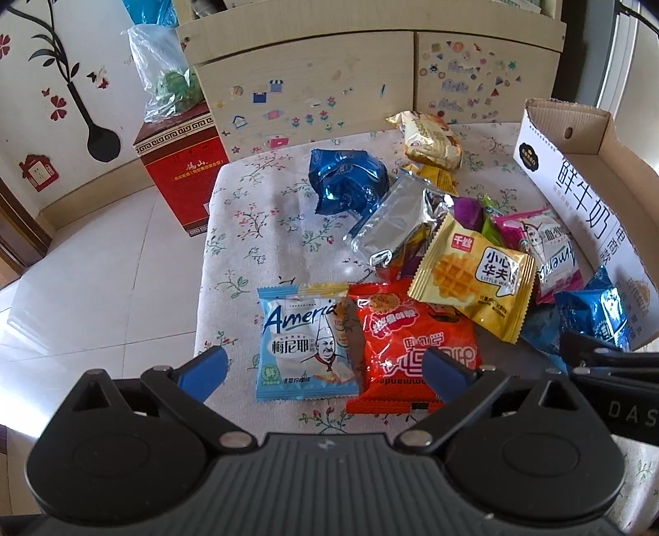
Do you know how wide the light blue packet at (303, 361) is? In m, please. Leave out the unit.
0.062
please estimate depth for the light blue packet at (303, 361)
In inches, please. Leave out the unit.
8.0
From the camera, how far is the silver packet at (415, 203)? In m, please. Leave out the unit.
0.215
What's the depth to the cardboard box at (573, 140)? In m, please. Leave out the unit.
0.290
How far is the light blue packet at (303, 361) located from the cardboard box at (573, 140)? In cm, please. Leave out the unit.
44.5
